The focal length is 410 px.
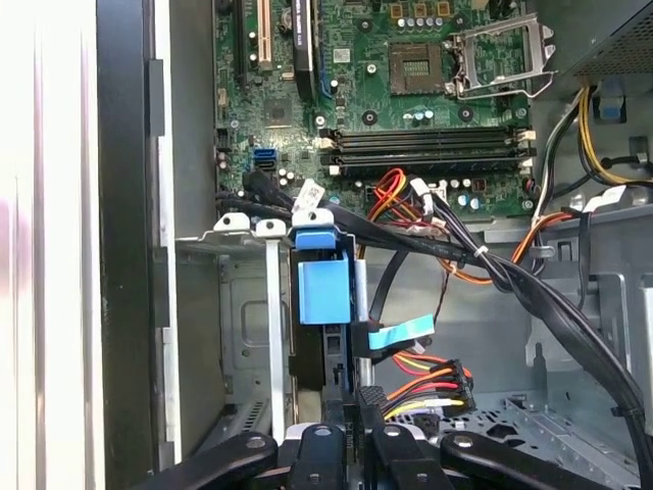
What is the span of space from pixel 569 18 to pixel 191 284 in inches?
12.00

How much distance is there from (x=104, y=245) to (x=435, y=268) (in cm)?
24.4

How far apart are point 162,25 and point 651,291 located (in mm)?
227

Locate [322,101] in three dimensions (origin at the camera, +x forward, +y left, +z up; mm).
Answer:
(315, 1, 115)

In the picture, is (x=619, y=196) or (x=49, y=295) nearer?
(x=619, y=196)

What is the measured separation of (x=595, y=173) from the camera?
286mm

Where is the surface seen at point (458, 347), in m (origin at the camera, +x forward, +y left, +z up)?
(0.323, -0.108, -0.078)

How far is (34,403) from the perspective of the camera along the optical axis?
1.067ft

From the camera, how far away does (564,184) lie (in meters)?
0.319

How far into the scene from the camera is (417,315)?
324 mm

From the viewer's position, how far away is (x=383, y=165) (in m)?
0.287

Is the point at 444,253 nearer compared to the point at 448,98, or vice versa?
the point at 444,253

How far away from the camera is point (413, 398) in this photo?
17.7cm

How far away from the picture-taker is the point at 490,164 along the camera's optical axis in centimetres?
29.1

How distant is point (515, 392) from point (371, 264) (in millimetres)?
153

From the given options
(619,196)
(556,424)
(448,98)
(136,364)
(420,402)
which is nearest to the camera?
(136,364)

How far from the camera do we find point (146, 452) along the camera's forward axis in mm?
150

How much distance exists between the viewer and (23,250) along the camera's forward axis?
1.085ft

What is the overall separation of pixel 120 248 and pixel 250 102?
0.624ft

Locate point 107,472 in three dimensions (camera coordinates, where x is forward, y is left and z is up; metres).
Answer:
(0.149, 0.081, -0.083)

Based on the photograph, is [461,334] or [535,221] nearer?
[535,221]

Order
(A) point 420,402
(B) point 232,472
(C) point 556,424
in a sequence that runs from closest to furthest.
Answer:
(B) point 232,472 < (A) point 420,402 < (C) point 556,424

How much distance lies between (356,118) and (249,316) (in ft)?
0.578
